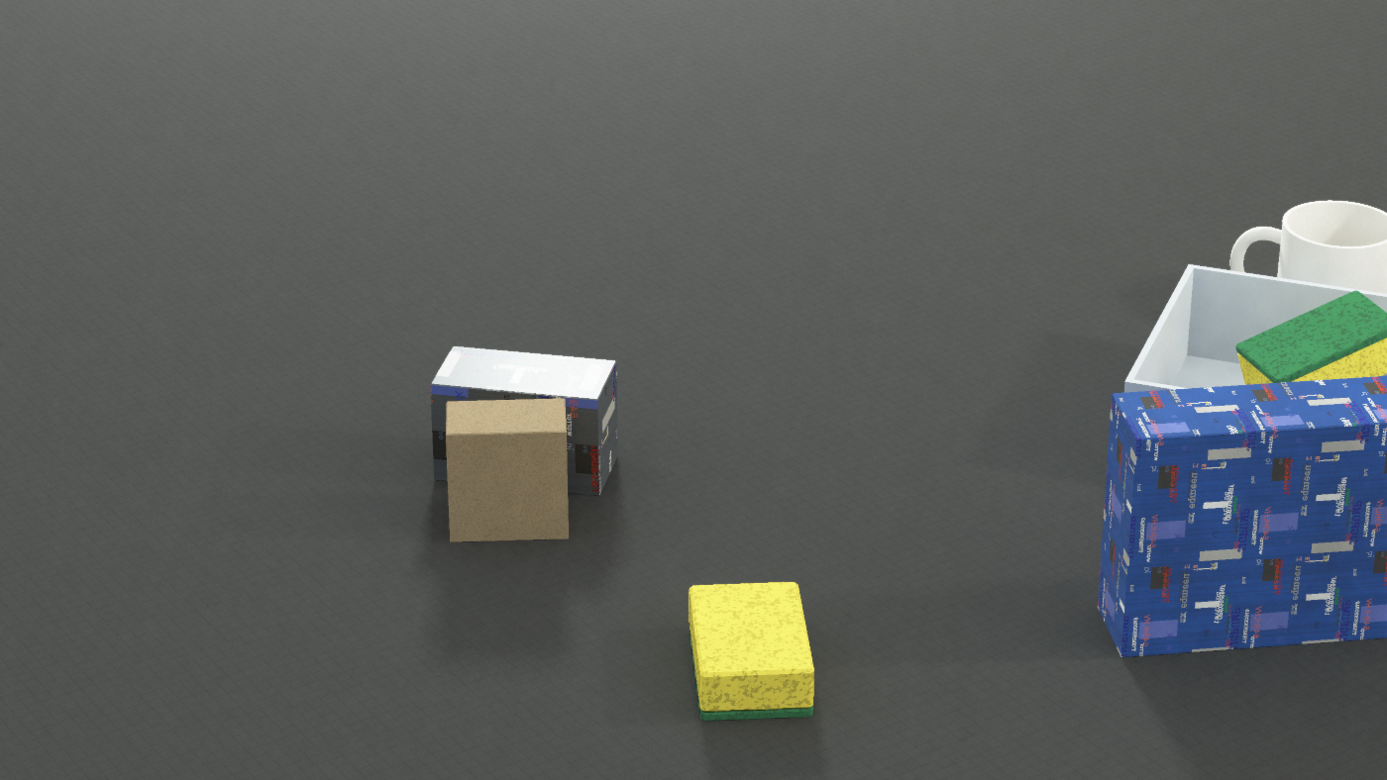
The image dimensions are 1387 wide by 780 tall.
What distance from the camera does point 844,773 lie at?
1.932 meters

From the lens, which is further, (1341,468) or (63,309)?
(63,309)

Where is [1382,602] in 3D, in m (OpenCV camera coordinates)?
(0.436, 0.135, 2.053)

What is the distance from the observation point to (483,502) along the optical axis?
216.2cm

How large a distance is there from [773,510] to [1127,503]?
0.985 ft

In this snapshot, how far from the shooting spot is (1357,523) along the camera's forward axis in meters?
2.023

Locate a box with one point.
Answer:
(507, 470)

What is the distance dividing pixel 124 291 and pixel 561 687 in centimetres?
67.2

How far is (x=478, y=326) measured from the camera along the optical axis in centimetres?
246.6

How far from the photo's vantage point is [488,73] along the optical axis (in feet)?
9.579

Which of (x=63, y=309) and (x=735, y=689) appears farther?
(x=63, y=309)

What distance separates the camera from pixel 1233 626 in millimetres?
2046

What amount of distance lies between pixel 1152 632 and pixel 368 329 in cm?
71.0

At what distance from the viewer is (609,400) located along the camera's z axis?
2236 mm

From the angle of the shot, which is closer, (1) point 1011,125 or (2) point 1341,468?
(2) point 1341,468

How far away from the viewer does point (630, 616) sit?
6.862 ft

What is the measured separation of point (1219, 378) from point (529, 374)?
0.521 m

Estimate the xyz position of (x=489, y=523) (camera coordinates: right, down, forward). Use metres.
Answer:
(-0.136, 0.089, 2.169)
